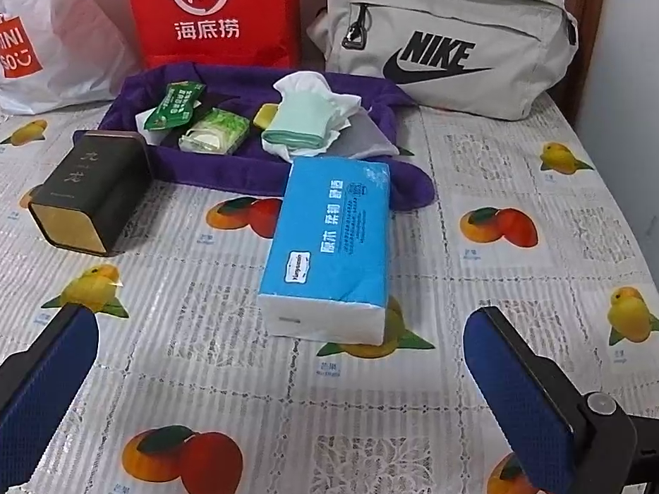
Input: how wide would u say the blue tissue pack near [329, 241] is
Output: roughly 87 mm
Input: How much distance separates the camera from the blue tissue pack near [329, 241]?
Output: Around 313 mm.
